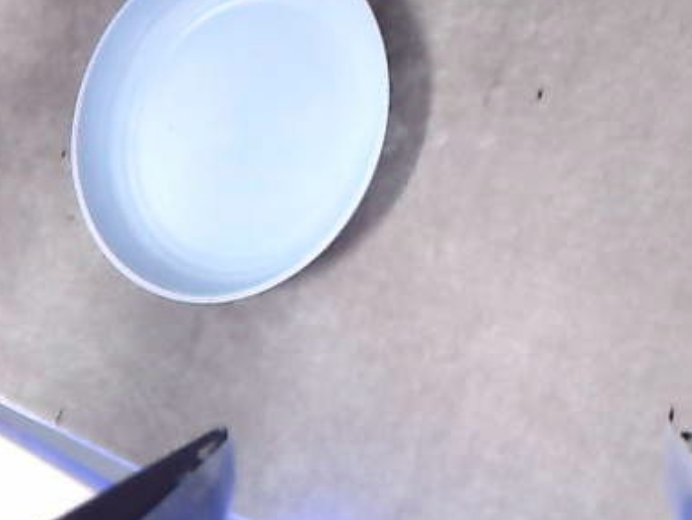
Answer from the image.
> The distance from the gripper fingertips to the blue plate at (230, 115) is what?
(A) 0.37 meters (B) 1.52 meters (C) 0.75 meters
(A)
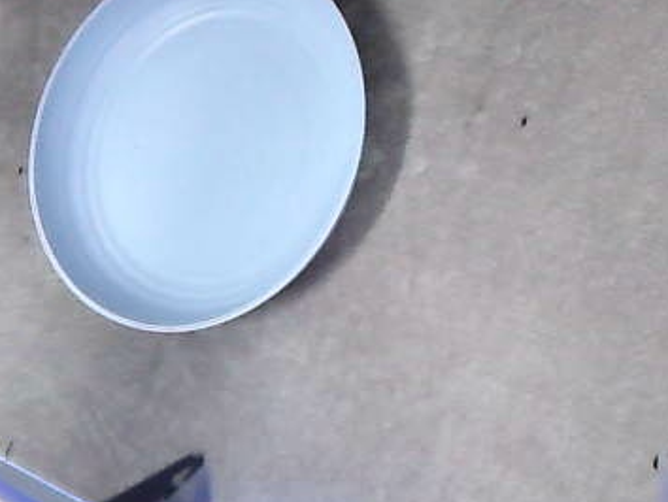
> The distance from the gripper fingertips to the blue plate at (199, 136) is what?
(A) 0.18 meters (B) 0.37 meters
(B)
